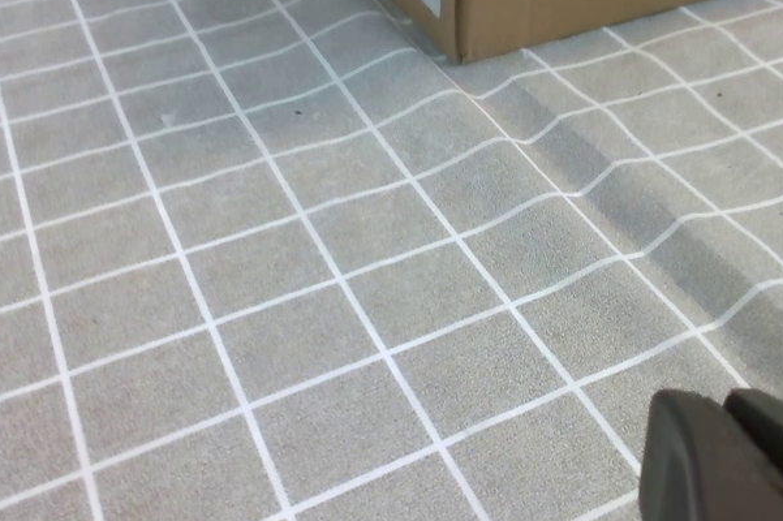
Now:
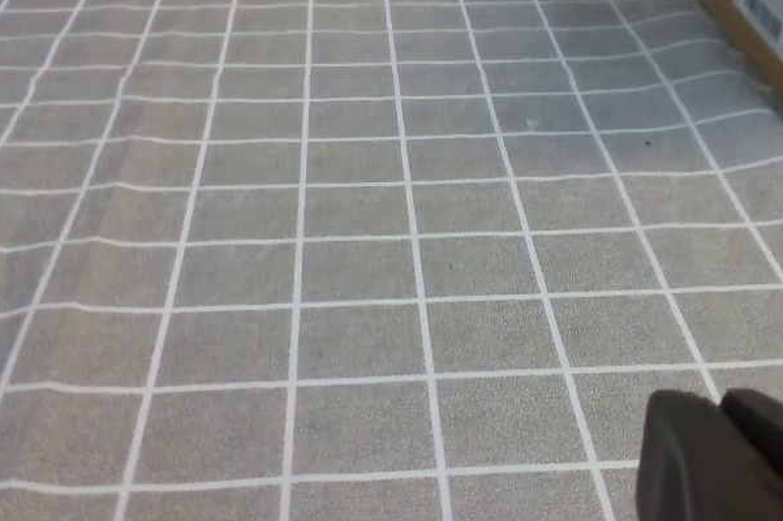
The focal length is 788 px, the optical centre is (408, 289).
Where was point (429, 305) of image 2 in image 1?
[74, 378]
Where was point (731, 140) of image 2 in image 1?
[380, 88]
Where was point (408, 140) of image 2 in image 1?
[24, 173]
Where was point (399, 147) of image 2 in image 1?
[14, 186]
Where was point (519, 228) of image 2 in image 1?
[170, 250]
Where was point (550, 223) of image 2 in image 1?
[205, 234]
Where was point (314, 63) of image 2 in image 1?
out of view
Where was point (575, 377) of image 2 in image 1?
[255, 412]
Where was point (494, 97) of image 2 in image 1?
[121, 95]
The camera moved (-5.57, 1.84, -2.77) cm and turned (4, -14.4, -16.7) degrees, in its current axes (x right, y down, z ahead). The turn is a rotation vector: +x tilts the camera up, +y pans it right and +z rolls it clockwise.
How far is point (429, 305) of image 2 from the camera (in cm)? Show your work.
Same point in image 1: (74, 378)
Lens distortion: small
Corrected for the turn = (74, 378) rotated by (-4, 14.4, 16.7) degrees = (267, 359)
Shift in x = 267 - 429 = -162 px
Pixels from centre = 267 - 408 = -141 px
Depth = (focal length * move right - pixels from centre * move ahead) / shift = (788 * (-5.57) - (-141) * (-2.77)) / (-162) = (-4389.16 - 390.57) / (-162) = -4779.73 / (-162) = 29.5 cm
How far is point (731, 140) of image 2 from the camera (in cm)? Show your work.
Same point in image 1: (380, 88)
Lens distortion: small
Corrected for the turn = (380, 88) rotated by (-4, 14.4, 16.7) degrees = (630, 169)
Shift in x = 630 - 731 = -101 px
Pixels from centre = 630 - 408 = 222 px
Depth = (focal length * move right - pixels from centre * move ahead) / shift = (788 * (-5.57) - 222 * (-2.77)) / (-101) = (-4389.16 - (-614.94)) / (-101) = -3774.22 / (-101) = 37.4 cm
